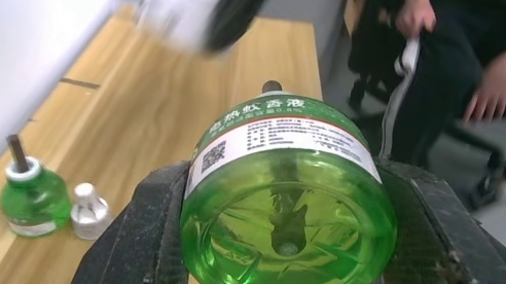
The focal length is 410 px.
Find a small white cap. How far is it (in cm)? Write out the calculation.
Location: (88, 211)
Edge pixels: (70, 216), (108, 206)
Size in pixels = sqrt((108 - 70)^2 + (216 - 206)^2) = 39 px
Actual size: about 2.7 cm
Depth = focal length * actual size / size in pixels = 410 * 2.7 / 39 = 28.4 cm
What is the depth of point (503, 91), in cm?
86.3
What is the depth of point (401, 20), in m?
0.894
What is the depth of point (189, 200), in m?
0.077
